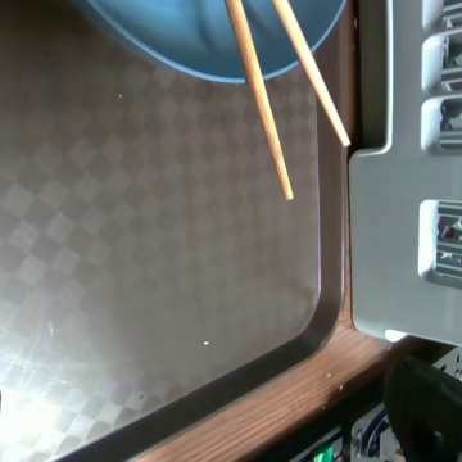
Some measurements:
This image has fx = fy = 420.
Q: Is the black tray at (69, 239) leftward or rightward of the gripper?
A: Left
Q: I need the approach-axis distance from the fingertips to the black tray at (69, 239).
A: 119mm
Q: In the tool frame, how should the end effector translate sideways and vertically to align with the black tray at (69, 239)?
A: Left 60mm, down 25mm
